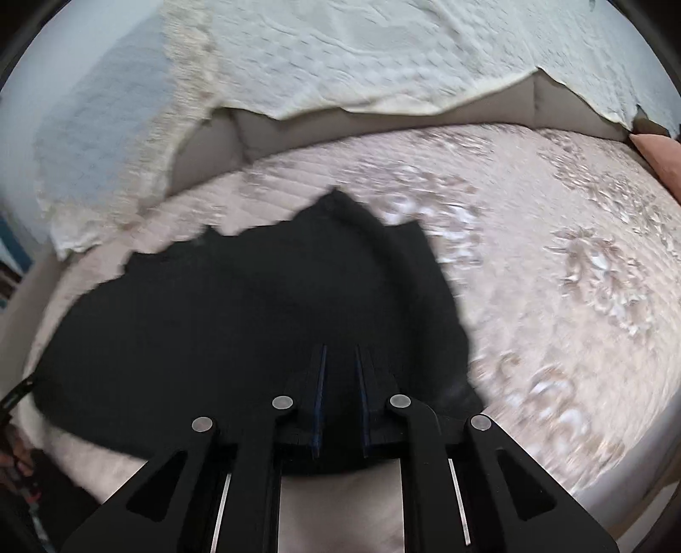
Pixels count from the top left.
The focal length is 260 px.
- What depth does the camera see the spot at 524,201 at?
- 25.5 centimeters or so.
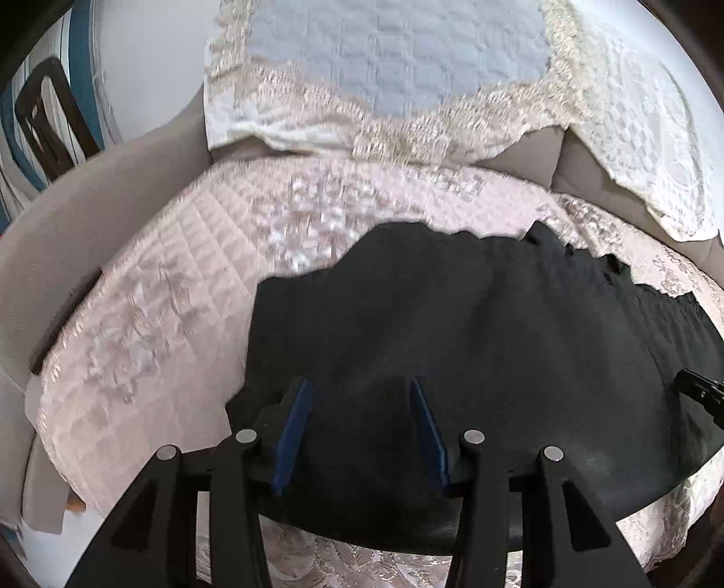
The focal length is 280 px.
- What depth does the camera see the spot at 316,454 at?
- 11.1 centimeters or so.
